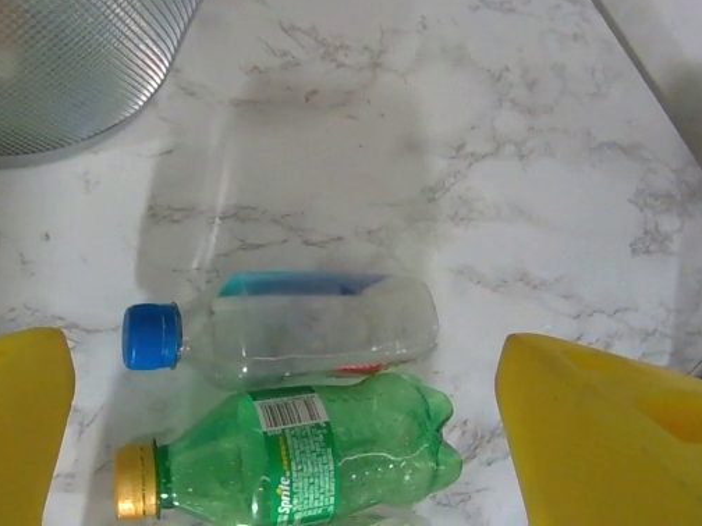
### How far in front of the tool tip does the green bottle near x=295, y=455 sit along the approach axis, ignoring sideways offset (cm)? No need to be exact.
8 cm

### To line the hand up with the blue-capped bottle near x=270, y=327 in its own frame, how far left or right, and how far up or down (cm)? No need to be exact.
1 cm to the left, then 12 cm down

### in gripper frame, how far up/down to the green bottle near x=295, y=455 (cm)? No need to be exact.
14 cm down

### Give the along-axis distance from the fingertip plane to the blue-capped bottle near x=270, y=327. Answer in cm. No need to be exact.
14 cm

